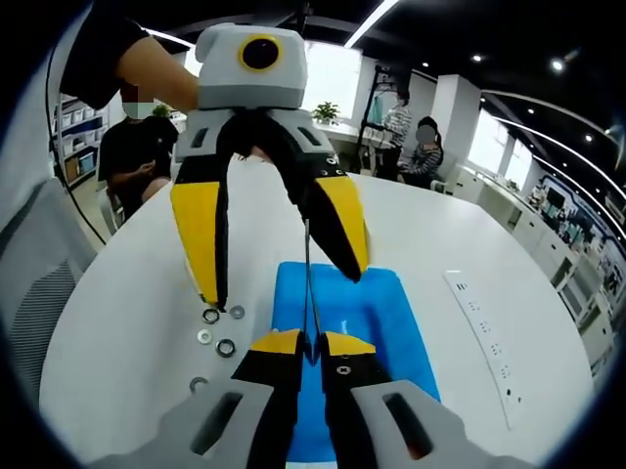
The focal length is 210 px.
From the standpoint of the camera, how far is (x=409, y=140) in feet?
7.662

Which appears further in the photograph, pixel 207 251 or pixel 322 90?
pixel 322 90

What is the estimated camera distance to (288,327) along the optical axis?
18.7cm

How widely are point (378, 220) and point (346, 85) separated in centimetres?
412.0

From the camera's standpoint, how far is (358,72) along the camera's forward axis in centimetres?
303.9

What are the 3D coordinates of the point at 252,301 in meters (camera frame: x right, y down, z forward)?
(-0.066, 0.068, 0.208)

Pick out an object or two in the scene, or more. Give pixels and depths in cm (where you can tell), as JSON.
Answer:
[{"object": "container", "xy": [362, 314], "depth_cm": 21.3}, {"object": "washers", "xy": [210, 316], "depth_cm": 18.1}, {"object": "thin tweezers", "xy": [307, 284]}]

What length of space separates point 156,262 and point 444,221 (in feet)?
2.042

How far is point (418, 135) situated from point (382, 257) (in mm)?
1939

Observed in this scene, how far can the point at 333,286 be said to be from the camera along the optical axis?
0.206 meters

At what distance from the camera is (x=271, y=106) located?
0.406 feet

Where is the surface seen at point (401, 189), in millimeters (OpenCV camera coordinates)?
(284, -161, 616)

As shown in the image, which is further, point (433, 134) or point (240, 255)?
point (433, 134)

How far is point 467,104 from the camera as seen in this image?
7.807 feet

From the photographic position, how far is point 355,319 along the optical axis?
20.7cm

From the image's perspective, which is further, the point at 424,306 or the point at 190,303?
the point at 424,306

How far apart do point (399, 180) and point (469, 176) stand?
1580 millimetres

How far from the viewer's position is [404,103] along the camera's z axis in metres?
1.681
